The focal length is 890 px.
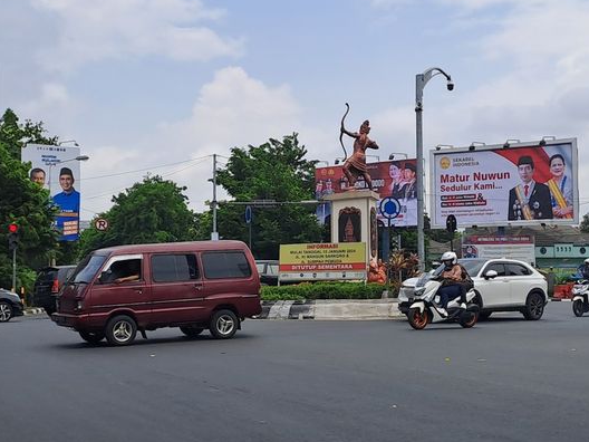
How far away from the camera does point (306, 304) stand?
86.7 ft

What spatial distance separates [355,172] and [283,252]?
4.72m

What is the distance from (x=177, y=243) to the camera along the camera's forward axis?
59.4 feet

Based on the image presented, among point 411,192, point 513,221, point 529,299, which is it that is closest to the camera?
point 529,299

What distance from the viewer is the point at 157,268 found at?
17.2m

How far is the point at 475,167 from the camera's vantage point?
190 feet

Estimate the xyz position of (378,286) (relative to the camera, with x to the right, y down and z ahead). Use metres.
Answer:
(2.52, 1.95, 26.46)

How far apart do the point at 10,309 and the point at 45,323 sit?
2130 mm

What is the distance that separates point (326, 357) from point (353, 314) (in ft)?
38.2

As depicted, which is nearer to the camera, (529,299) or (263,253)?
(529,299)

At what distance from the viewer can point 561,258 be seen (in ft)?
252

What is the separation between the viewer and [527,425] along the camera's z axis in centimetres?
770

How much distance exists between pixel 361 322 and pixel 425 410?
15.2 metres

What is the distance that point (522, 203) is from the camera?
56.4 metres

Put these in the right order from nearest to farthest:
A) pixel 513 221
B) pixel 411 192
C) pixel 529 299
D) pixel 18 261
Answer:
pixel 529 299 → pixel 18 261 → pixel 513 221 → pixel 411 192

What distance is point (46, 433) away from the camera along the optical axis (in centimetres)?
792

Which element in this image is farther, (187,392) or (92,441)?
(187,392)

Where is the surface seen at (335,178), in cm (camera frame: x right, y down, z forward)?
(348, -366, 7550)

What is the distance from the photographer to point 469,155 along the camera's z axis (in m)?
57.9

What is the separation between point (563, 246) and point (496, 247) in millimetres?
20259

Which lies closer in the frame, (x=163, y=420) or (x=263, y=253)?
(x=163, y=420)

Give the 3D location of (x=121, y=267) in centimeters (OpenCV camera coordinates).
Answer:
(-328, 88, 1693)

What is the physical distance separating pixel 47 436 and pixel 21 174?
3789 cm
